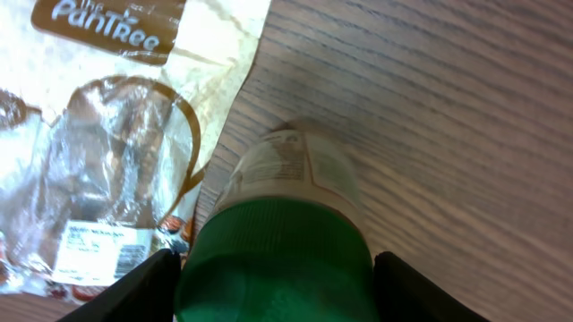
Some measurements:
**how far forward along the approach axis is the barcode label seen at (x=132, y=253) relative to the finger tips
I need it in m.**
0.073m

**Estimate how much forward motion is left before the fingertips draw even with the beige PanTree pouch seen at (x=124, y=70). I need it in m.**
0.093m

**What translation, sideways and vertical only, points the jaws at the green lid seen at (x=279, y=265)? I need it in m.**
0.001m left, 0.021m up

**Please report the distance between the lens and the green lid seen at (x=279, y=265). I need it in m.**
0.067m

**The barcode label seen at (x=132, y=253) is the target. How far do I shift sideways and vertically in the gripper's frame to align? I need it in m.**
0.099m left, 0.062m down

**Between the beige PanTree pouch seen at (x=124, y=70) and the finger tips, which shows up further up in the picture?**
the beige PanTree pouch seen at (x=124, y=70)

